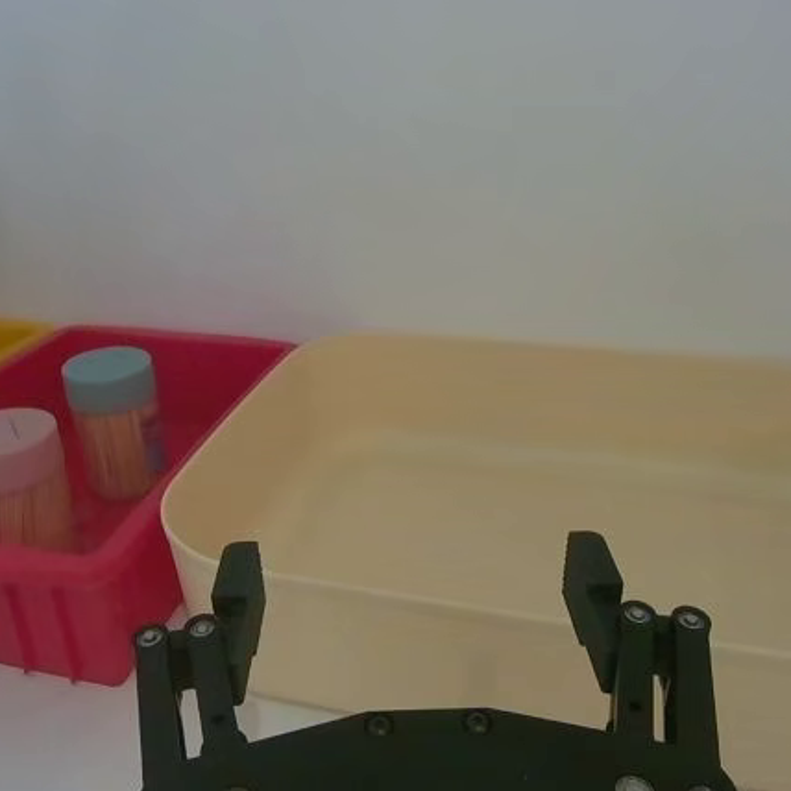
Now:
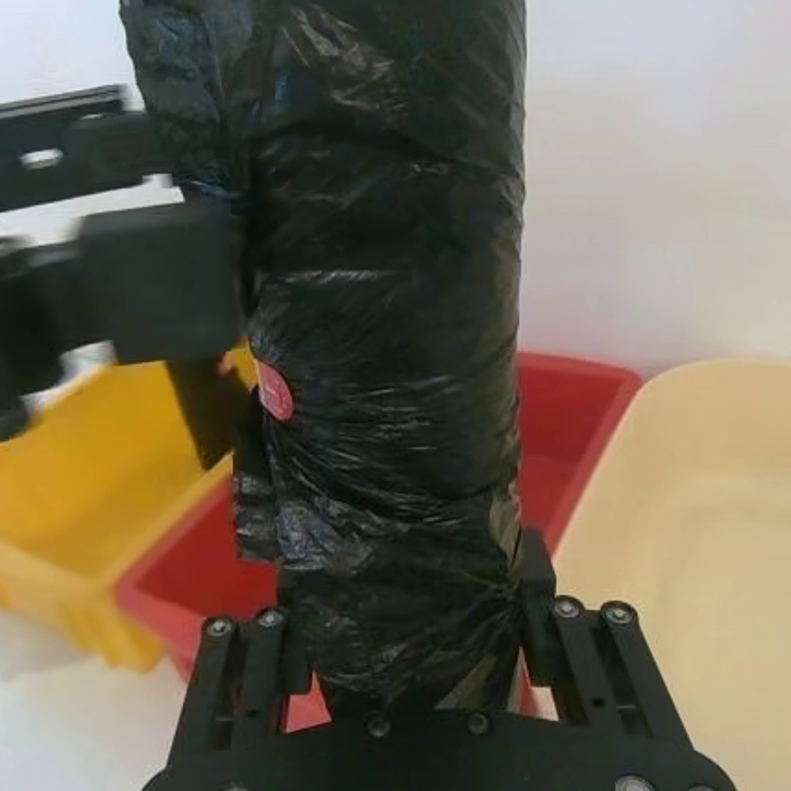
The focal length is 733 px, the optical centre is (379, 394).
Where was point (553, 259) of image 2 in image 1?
[222, 251]
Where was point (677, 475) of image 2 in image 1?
[326, 434]
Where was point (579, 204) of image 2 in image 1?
[241, 203]
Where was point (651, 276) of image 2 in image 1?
[300, 266]
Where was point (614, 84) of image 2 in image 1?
[262, 104]
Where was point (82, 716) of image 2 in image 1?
out of view
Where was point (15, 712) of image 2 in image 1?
out of view
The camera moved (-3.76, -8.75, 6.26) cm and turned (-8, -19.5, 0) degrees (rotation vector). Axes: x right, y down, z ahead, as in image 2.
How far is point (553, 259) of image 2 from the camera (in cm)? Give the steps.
In image 1: (222, 251)
Lens distortion: small
With the camera's turn undone = (222, 251) rotated by (8, 19.5, 0) degrees = (474, 143)
Shift in y = 143 - 259 = -116 px
Pixels from centre = 143 - 394 = -251 px
Depth = (focal length * move down - pixels from centre * move ahead) / shift = (733 * (-8.75) - (-251) * 6.26) / (-116) = (-6413.75 - (-1571.26)) / (-116) = -4842.49 / (-116) = 41.7 cm
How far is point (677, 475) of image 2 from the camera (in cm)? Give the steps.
In image 1: (326, 434)
Lens distortion: small
With the camera's turn undone = (326, 434) rotated by (8, 19.5, 0) degrees = (581, 330)
Shift in y = 330 - 475 = -145 px
Pixels from centre = 330 - 394 = -64 px
Depth = (focal length * move down - pixels from centre * move ahead) / shift = (733 * (-8.75) - (-64) * 6.26) / (-145) = (-6413.75 - (-400.64)) / (-145) = -6013.11 / (-145) = 41.5 cm
